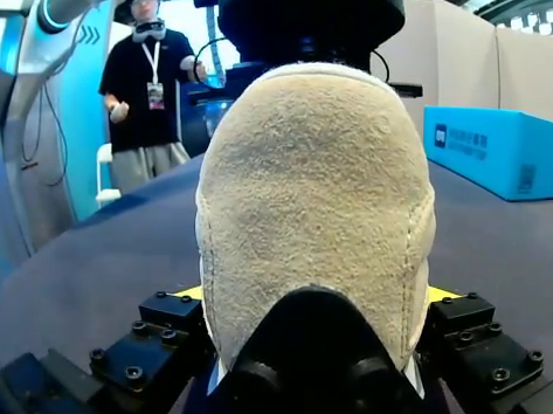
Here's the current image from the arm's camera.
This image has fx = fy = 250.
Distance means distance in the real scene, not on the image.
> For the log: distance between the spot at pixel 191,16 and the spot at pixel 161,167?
123.1 centimetres
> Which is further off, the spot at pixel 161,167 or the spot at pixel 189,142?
the spot at pixel 189,142
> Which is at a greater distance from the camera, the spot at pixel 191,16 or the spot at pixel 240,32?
the spot at pixel 191,16
